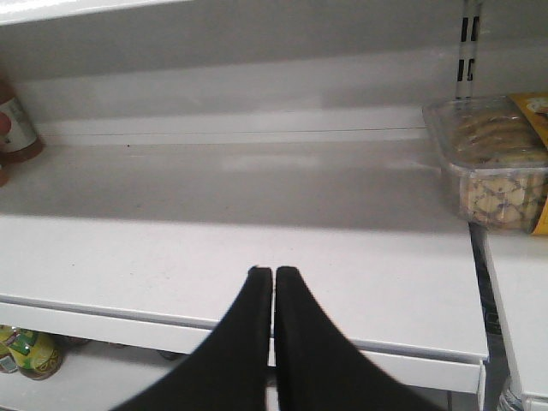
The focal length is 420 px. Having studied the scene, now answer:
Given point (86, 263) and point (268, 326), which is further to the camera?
point (86, 263)

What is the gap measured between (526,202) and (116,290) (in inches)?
16.25

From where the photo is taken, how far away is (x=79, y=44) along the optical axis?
2.228 ft

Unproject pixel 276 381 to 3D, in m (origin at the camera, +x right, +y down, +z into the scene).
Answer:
(0.001, 0.047, 0.105)

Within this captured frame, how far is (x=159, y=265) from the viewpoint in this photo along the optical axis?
47.4 centimetres

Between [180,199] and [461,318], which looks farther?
[180,199]

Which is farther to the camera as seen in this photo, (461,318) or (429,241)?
(429,241)

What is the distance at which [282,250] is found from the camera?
457 millimetres

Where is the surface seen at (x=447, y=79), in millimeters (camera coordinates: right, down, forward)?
(222, -147, 546)

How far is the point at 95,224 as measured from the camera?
569 mm

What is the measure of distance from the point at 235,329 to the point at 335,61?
21.24 inches

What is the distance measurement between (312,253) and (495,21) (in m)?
0.34

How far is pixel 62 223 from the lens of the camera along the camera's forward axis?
587 mm

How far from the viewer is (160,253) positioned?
49.2 cm

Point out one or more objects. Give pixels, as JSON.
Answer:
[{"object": "clear cookie tray", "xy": [492, 162]}]

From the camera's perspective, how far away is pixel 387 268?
406mm

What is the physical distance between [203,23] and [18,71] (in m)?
0.39

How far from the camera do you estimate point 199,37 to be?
610 millimetres
